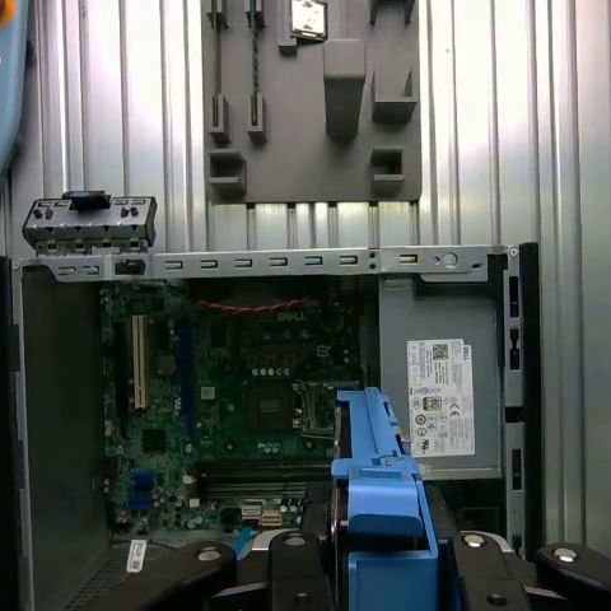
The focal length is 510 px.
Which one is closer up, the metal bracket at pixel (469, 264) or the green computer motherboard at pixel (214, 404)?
metal bracket
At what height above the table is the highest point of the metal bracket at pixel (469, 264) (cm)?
17.8
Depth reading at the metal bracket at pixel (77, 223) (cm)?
35.5
